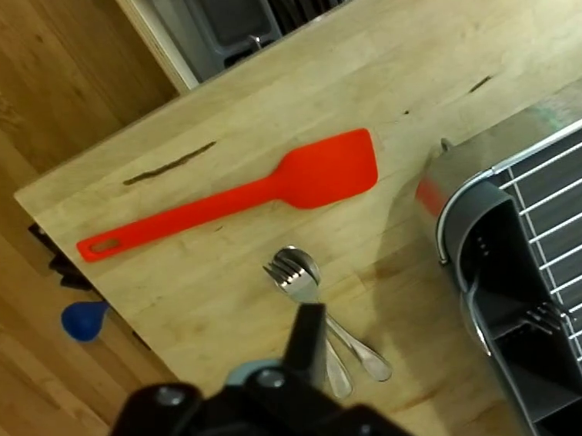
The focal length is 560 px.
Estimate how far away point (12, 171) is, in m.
1.295
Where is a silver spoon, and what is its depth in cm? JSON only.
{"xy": [376, 366], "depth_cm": 58.3}
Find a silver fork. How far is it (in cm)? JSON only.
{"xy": [290, 283], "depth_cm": 51.8}
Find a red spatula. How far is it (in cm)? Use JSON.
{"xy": [324, 174], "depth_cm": 48.0}
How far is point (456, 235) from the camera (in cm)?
37.3
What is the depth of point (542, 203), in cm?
48.5
